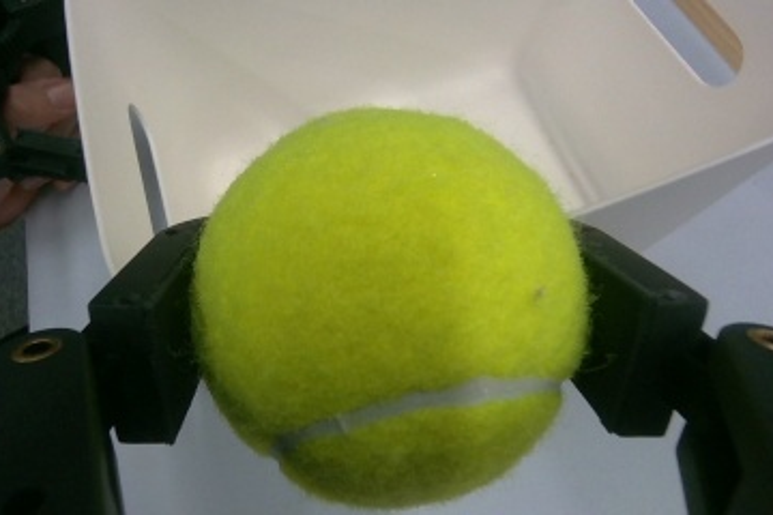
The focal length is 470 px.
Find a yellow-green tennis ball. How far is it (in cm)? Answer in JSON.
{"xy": [389, 305], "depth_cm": 6.3}
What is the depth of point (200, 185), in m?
0.28
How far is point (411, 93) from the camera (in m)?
0.34
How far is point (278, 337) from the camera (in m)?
0.07
